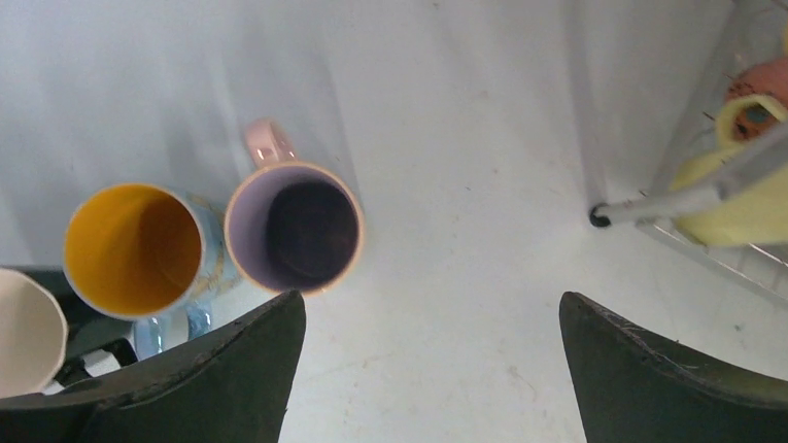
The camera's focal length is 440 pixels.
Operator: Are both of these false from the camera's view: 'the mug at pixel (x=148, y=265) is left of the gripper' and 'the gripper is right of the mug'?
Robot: no
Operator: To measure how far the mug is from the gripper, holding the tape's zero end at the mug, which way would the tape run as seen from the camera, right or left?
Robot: right
